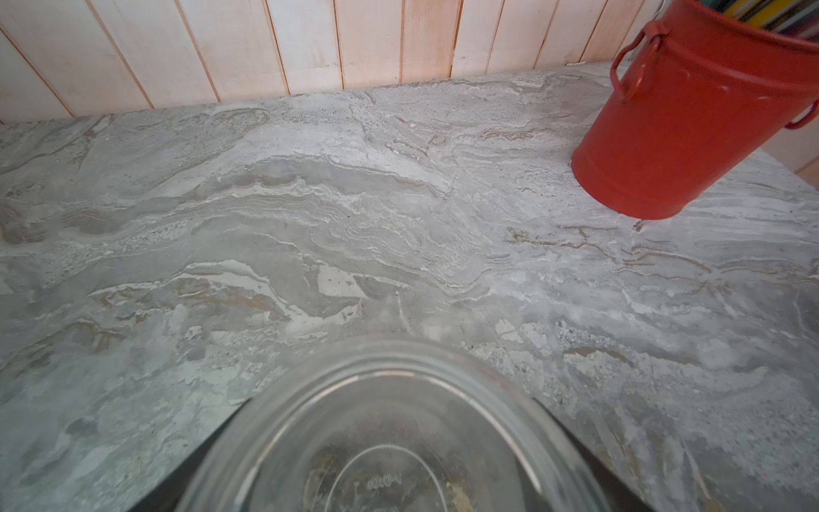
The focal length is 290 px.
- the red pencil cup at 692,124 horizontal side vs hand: Right
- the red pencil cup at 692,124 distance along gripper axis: 13 cm
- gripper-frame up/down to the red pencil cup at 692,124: 8 cm up
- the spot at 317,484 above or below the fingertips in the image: Below
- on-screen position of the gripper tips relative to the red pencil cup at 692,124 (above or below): Below
